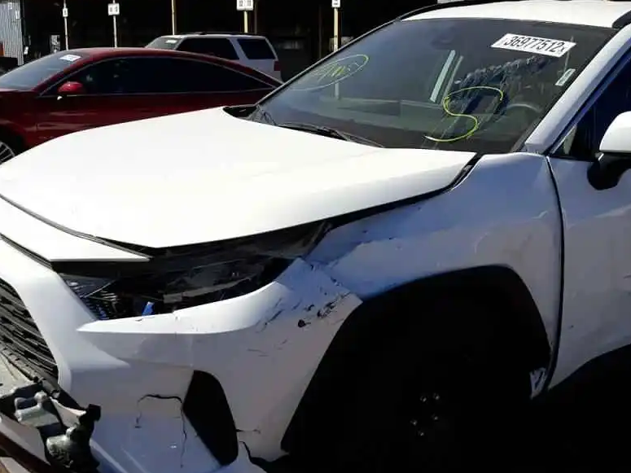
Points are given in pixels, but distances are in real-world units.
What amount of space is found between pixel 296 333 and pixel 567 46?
1.67 metres

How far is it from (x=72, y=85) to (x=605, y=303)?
700 cm

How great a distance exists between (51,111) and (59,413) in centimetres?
693

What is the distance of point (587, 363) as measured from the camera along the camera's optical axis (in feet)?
9.52

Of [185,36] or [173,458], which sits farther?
[185,36]

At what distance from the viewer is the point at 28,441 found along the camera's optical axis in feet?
7.41

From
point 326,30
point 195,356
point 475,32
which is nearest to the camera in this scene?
point 195,356

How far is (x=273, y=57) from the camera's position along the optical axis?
17980 mm

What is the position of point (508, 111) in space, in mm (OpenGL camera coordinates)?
(681, 441, -2905)

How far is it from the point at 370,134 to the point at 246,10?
83.8 ft

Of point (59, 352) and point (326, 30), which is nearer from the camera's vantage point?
point (59, 352)

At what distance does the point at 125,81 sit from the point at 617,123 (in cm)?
718

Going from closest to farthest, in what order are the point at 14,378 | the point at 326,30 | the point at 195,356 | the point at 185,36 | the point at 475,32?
the point at 195,356, the point at 14,378, the point at 475,32, the point at 185,36, the point at 326,30

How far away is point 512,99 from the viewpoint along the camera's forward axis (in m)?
2.96

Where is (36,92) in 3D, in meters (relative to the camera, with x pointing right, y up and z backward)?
(-2.76, 1.43, -8.61)

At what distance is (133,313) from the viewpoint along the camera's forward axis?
6.93ft

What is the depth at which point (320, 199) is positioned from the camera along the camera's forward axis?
2253 mm

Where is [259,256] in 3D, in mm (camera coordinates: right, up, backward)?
(-140, -52, -2136)

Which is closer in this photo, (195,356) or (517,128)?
(195,356)

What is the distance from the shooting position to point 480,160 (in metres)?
2.57

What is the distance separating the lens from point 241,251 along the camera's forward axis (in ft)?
6.95

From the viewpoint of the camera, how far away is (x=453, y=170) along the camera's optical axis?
2.50 metres

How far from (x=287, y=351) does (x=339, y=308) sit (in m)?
0.18
